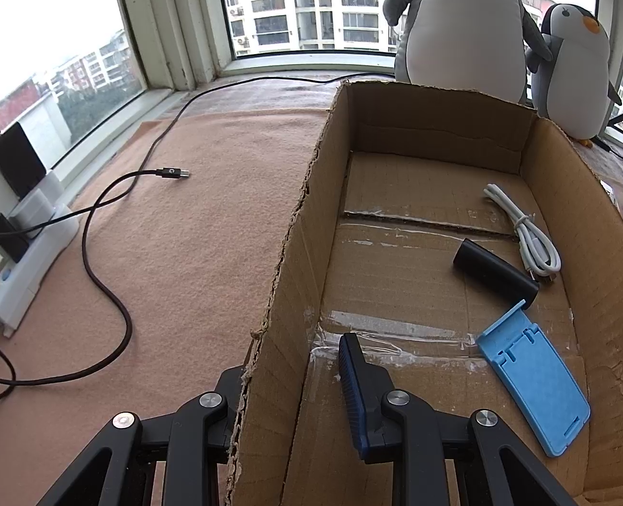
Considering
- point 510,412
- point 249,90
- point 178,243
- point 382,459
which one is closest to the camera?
point 382,459

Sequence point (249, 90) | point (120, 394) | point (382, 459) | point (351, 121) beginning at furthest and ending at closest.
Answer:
point (249, 90)
point (351, 121)
point (120, 394)
point (382, 459)

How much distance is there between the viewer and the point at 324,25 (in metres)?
0.377

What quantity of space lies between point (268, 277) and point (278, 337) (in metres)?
0.079

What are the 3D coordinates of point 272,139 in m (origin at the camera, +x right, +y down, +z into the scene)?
(-0.036, -0.107, 0.261)

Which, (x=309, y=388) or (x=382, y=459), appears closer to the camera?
(x=382, y=459)

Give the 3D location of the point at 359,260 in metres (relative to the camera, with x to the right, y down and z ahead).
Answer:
(0.027, 0.004, 0.163)

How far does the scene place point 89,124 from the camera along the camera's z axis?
0.295 metres

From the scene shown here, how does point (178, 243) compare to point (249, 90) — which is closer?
point (178, 243)

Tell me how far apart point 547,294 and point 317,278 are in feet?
0.459

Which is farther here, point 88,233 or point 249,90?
point 249,90

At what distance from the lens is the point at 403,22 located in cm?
27.1

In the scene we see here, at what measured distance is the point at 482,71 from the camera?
247 millimetres

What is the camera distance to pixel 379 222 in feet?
0.586

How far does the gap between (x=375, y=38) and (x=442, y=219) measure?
0.383m

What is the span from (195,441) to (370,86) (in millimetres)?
227

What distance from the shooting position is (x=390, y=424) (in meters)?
0.069

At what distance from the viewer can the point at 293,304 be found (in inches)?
3.88

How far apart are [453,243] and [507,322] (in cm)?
6.0

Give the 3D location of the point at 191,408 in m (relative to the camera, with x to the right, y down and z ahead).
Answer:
(-0.033, 0.042, 0.068)

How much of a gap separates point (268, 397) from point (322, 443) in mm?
47

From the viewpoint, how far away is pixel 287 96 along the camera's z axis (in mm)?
343

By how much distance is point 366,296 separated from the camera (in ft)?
0.482
